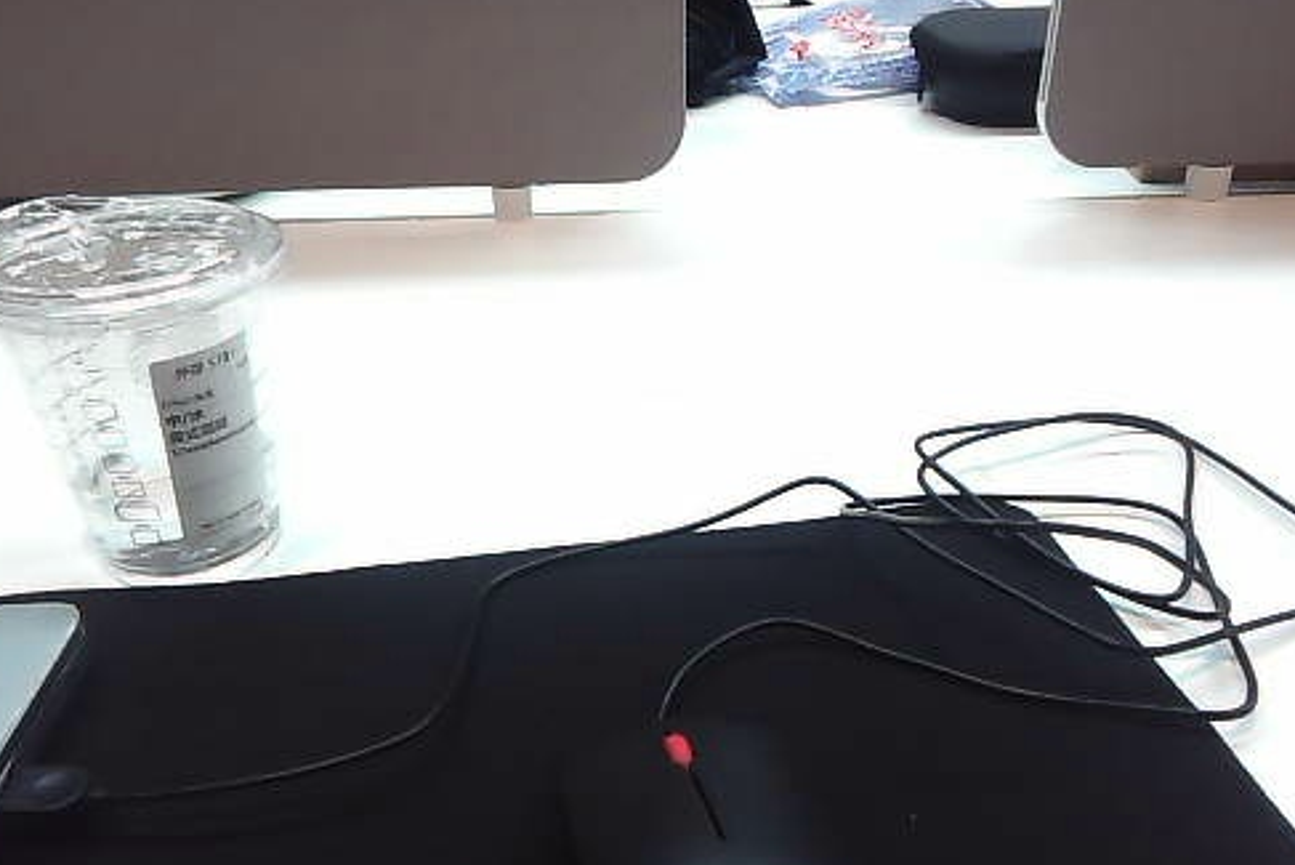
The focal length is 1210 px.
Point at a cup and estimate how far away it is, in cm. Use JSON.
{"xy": [115, 299], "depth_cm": 34.0}
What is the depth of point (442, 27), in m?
0.63
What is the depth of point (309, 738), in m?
0.32
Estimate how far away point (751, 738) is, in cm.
29.5
